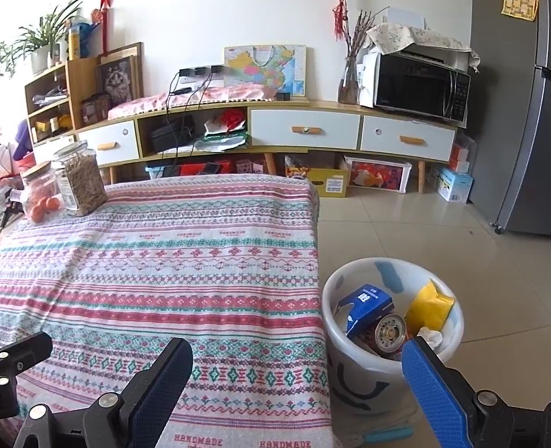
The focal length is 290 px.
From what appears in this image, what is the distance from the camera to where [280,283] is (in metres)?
0.350

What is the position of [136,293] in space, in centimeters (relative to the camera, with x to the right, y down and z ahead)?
(-18.2, 8.4, 33.1)

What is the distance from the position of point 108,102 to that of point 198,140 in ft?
2.173

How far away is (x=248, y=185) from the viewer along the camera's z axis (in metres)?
0.595

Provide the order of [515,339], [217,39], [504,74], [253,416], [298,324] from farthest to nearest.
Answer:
[217,39] → [504,74] → [515,339] → [298,324] → [253,416]

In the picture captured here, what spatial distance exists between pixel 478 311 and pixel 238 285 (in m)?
0.754

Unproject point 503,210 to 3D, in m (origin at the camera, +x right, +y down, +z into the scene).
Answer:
(1.039, -0.104, 1.009)

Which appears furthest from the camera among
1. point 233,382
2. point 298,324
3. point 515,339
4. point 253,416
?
point 515,339

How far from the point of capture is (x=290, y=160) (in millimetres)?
1310

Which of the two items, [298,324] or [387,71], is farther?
[387,71]

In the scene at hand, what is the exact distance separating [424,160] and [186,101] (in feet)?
3.817

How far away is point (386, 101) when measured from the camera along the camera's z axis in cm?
107.7

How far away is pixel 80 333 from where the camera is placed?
265mm

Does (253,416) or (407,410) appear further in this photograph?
(407,410)

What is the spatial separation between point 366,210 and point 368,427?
37.82 inches

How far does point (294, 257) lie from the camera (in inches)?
15.66

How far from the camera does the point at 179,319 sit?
11.55 inches

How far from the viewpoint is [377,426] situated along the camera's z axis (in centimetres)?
33.1

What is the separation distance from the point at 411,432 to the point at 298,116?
1173 millimetres

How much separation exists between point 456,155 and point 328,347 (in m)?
1.373

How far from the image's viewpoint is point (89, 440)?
44 millimetres

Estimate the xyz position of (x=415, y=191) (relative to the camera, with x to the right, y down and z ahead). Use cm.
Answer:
(73.6, -19.2, 138.6)

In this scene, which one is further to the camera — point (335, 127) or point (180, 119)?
point (180, 119)
